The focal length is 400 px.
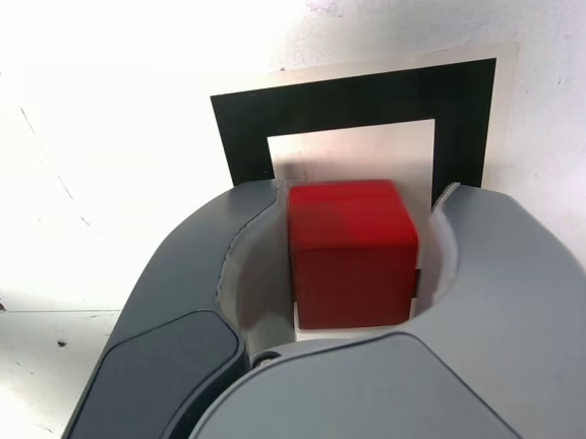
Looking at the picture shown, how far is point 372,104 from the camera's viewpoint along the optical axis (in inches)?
5.53

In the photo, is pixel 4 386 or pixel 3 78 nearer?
pixel 3 78

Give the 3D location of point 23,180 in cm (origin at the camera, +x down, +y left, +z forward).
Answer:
(-1.8, 12.2, 17.5)

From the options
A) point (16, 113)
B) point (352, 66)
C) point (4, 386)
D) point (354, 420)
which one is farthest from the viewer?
point (4, 386)

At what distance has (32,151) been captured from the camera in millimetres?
166

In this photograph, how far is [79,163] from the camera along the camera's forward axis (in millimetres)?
167

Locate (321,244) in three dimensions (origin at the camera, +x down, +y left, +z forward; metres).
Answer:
(0.008, -0.009, 0.124)

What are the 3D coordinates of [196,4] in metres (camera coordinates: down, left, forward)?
(-0.070, 0.031, 0.128)

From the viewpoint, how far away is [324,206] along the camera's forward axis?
14.2 centimetres

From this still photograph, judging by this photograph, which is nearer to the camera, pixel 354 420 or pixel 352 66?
pixel 354 420

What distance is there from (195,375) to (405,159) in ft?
0.374

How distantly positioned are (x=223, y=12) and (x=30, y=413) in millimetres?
333

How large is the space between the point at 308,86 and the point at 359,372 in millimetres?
105

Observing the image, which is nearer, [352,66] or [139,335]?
[139,335]

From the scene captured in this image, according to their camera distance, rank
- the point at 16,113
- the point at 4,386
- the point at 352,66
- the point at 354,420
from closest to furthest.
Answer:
the point at 354,420
the point at 352,66
the point at 16,113
the point at 4,386

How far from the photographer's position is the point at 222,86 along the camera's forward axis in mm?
142

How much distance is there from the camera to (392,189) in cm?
14.8

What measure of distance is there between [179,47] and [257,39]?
0.028m

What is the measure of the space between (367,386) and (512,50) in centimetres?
11.9

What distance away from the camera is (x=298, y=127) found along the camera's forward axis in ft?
0.486

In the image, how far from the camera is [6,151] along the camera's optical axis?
0.167m

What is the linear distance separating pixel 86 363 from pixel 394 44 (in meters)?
0.257

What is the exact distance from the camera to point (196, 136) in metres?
0.154
